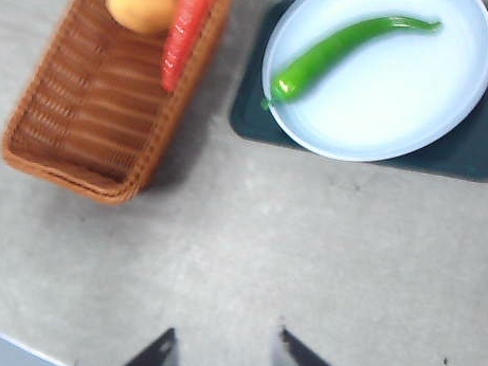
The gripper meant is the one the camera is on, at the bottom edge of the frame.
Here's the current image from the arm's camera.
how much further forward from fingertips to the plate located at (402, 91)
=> 35.6 centimeters.
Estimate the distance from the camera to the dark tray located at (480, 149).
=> 40.5 centimeters.
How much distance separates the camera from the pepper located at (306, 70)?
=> 44.3 centimeters.
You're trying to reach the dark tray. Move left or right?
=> Right.
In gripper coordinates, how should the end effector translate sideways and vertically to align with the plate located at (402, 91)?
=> Right by 16.1 centimeters; up by 4.7 centimeters.
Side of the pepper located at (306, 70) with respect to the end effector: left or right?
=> Right.
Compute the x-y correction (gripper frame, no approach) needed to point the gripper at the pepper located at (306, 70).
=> Right by 7.4 centimeters; up by 6.5 centimeters.
